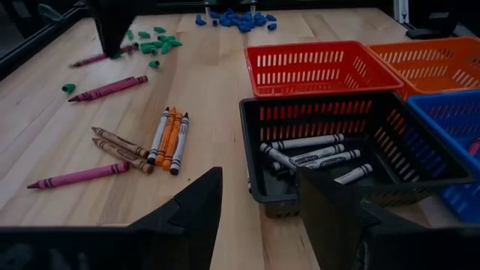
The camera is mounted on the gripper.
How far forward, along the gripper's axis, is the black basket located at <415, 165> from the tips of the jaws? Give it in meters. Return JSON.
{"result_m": 0.093}

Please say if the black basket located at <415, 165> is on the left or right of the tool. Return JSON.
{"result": "right"}

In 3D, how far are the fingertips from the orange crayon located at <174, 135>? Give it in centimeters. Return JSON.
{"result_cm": 18.3}

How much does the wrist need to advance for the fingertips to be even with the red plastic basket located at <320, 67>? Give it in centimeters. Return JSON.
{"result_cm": 25.0}

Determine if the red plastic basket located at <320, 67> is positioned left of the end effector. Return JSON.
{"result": false}

